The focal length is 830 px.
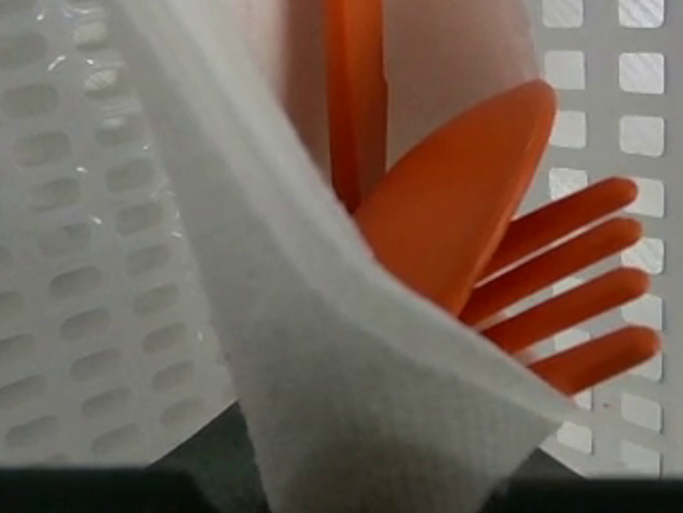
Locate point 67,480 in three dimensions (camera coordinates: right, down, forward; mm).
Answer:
(-12, 9, 36)

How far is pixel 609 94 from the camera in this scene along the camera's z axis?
10.59 inches

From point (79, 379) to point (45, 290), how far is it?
22 millimetres

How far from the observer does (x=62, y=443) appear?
0.19m

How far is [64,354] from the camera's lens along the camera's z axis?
182 millimetres

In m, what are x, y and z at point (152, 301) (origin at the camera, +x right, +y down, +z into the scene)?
(-0.043, 0.010, 0.192)

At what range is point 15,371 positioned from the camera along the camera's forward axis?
0.18m

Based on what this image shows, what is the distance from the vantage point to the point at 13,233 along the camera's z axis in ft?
0.56

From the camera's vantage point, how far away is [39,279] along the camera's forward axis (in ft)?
0.57

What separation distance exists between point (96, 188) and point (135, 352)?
1.54 inches

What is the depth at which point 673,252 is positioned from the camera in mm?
313

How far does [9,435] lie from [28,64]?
0.08m

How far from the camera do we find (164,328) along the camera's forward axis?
19.5 cm

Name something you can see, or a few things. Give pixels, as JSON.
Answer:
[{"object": "paper napkin", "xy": [322, 328]}, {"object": "orange-red utensils", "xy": [450, 211]}]
